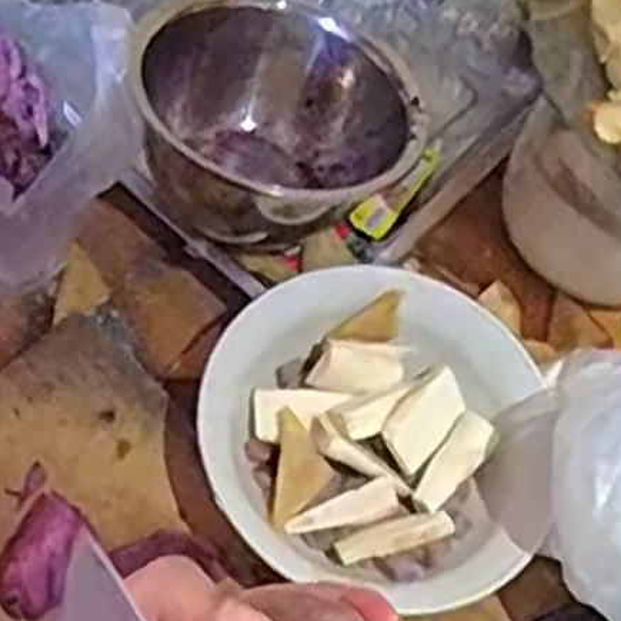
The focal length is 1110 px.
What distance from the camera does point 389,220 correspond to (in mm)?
701

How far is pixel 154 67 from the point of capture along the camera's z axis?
0.660 metres

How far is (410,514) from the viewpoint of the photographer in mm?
606

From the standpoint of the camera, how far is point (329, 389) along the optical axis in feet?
2.028

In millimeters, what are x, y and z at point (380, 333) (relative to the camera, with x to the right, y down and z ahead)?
(39, 12, 641)

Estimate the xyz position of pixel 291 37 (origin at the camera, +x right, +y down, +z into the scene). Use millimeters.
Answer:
(-11, -160, 641)

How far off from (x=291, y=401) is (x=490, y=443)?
11.0 centimetres

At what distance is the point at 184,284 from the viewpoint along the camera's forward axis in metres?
0.682

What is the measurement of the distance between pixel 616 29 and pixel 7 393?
1.216 feet

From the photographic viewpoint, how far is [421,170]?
71.0 cm

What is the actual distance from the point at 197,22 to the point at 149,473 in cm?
26.4

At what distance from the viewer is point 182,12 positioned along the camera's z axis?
2.097 ft

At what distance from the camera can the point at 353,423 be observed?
1.990 ft

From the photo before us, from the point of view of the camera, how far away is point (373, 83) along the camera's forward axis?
0.668 meters

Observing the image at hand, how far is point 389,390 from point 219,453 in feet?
0.340

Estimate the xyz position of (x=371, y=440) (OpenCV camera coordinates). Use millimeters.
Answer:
(32, 70, 620)
